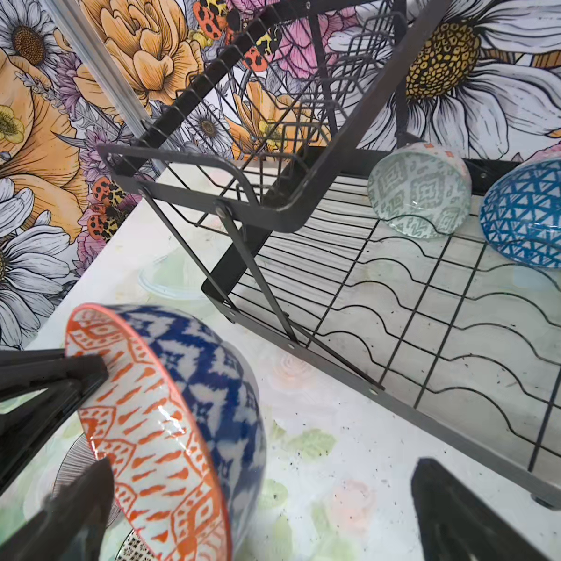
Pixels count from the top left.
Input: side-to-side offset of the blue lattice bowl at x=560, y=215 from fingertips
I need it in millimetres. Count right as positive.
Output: 316
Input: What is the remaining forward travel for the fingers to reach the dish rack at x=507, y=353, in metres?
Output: 0.178
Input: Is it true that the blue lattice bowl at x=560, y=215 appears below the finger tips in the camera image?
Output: no
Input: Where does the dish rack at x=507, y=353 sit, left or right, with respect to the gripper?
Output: right
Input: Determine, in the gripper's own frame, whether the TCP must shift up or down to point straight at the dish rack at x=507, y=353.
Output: down
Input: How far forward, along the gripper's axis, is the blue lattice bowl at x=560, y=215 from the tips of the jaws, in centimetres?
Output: 26.6
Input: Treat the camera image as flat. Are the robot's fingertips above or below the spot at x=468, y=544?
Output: above
